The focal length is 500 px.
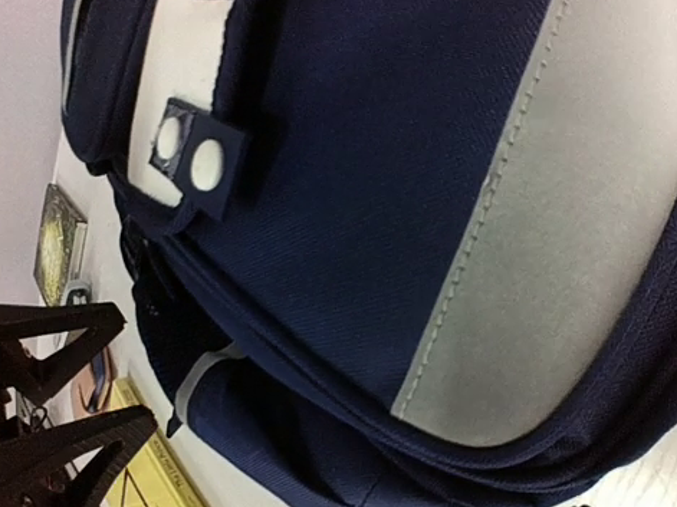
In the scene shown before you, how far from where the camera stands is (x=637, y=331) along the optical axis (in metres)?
0.08

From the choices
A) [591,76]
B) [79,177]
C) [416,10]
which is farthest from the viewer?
[79,177]

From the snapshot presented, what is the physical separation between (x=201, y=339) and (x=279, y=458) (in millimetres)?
66

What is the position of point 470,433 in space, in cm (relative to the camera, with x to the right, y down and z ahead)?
(2.8, 3.8, 9.9)

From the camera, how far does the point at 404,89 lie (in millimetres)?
104

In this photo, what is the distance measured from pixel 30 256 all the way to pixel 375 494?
79.2cm

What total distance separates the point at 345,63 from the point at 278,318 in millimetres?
72

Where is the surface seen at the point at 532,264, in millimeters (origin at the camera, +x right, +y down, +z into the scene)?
(36, 2, 88)

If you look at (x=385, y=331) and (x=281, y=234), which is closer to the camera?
(x=385, y=331)

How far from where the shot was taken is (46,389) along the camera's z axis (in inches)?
8.68

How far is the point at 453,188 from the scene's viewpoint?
98 mm

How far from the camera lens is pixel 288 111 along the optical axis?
13.0cm

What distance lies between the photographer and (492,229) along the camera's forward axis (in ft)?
0.30

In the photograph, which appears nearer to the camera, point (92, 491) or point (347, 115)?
point (347, 115)

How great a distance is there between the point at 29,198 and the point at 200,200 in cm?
73.2

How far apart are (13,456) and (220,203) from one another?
0.393ft

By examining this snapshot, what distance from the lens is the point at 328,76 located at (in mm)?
119

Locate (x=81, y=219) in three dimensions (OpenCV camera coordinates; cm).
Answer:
(-30.7, -4.5, 53.9)

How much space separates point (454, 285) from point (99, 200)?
0.50 meters

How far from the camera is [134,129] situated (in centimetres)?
19.2

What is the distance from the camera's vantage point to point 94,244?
0.50 metres

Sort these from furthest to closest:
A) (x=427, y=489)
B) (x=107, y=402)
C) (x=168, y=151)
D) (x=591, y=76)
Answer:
(x=107, y=402) → (x=168, y=151) → (x=427, y=489) → (x=591, y=76)

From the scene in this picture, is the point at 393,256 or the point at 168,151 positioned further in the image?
the point at 168,151
